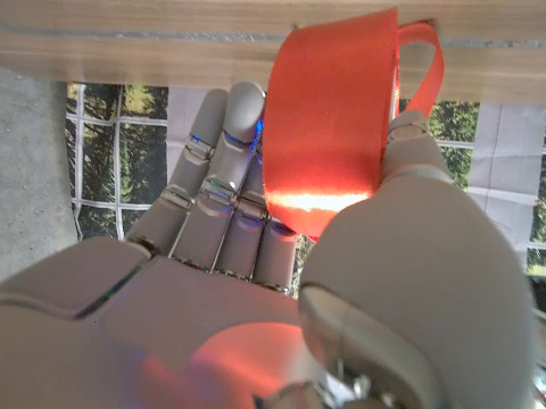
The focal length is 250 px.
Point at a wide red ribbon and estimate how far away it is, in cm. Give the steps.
Location: (332, 97)
Edge pixels: (273, 68), (385, 144)
Size in pixels = sqrt((385 - 273)^2 + (144 - 68)^2) = 135 px
Actual size: about 4.6 cm
Depth = focal length * actual size / size in pixels = 250 * 4.6 / 135 = 8.5 cm
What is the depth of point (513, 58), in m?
0.35
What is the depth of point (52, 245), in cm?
70.8
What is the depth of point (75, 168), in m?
0.67
